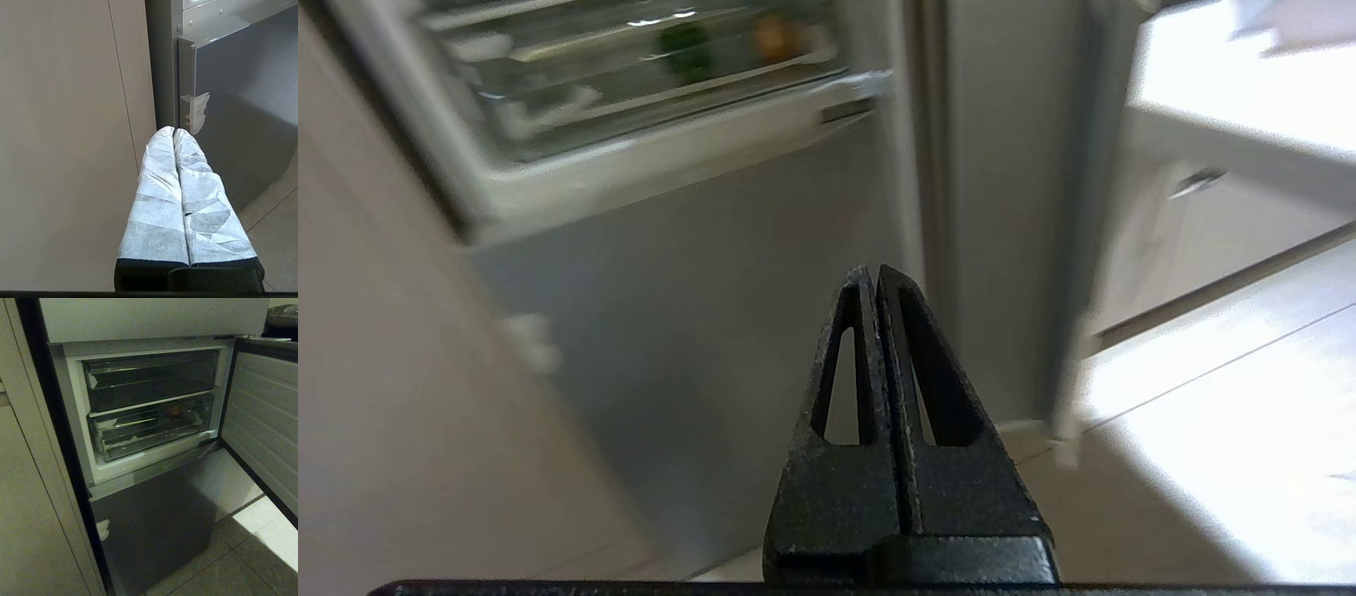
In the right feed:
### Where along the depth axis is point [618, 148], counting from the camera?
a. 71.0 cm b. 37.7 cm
a

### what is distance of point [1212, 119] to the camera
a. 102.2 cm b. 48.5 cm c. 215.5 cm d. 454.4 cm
b

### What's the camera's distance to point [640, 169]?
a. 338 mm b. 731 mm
b

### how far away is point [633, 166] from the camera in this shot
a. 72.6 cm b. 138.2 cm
a

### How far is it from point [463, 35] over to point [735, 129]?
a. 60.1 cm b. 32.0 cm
b

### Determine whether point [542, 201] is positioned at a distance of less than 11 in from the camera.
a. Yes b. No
b

